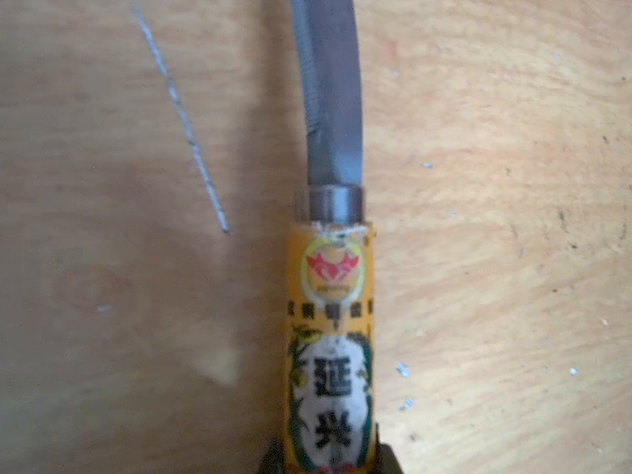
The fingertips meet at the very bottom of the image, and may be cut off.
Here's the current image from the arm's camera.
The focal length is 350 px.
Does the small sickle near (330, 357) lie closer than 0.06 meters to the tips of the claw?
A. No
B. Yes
B

